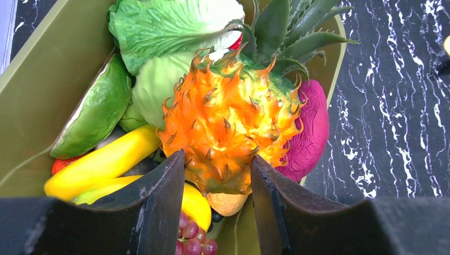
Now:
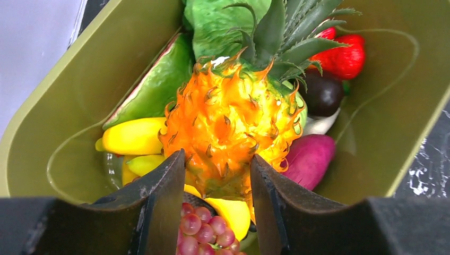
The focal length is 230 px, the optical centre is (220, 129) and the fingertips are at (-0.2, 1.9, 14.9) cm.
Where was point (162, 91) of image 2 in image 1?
[103, 108]
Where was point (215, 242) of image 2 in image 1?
[182, 236]
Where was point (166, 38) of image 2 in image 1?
[101, 61]
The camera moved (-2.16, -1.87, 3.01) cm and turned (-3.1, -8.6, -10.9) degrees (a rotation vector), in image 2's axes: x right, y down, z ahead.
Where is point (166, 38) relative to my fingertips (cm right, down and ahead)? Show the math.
In image 1: (101, 61)
Lens distortion: small, but the parallax is too slight for a reliable depth
Depth by eye ≈ 26.9 cm
Right of the camera = (x - centre x) × depth / focal length = (166 - 220) × 26.9 / 230 = -6.3 cm
Down from the camera = (y - centre y) × depth / focal length = (38 - 129) × 26.9 / 230 = -10.6 cm
Offset = (right, down, depth) - fingertips = (-6.3, -10.6, 26.9) - (-0.2, 1.9, 14.9) = (-6.1, -12.5, 12.0) cm
Between the fingers? no
